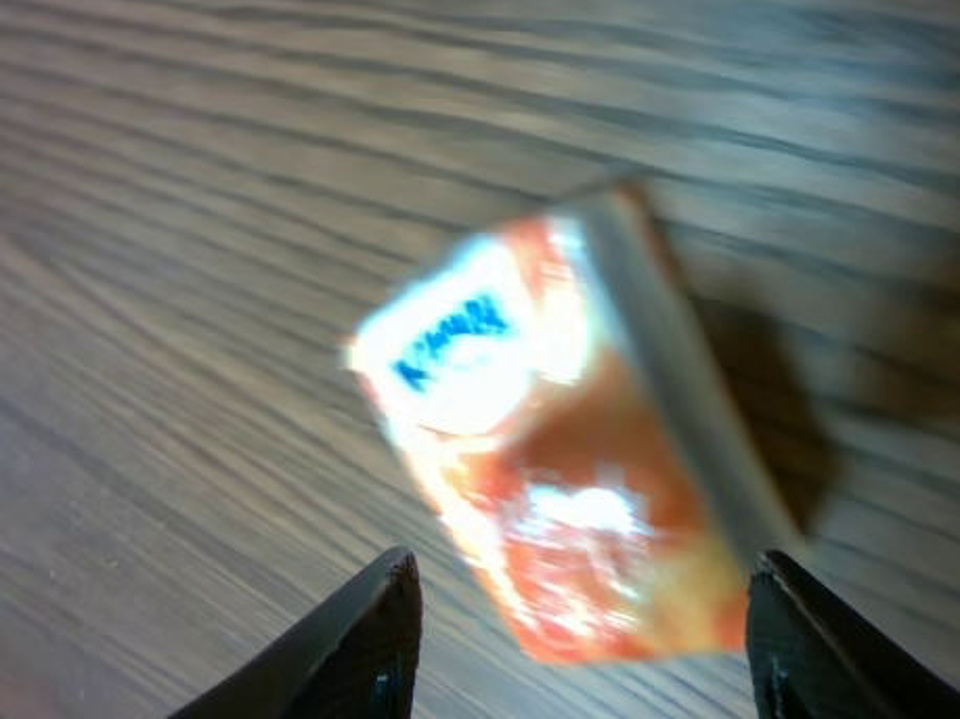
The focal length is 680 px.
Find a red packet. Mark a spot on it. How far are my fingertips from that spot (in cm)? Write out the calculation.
Where the fingertips would meet: at (579, 588), depth ≈ 9.5 cm
Red packet: at (533, 363), depth ≈ 9.7 cm
Ahead = object depth - fingertip depth = 9.7 - 9.5 = 0.2 cm
Right of the fingertips ≈ -0.7 cm
Down from the fingertips ≈ -3.1 cm
Distance = √(ahead² + right² + down²) = √(0.2² + (-0.7)² + (-3.1)²) = 3.2 cm
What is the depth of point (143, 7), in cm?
14.4
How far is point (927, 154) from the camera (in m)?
0.092
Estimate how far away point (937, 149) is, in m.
0.092
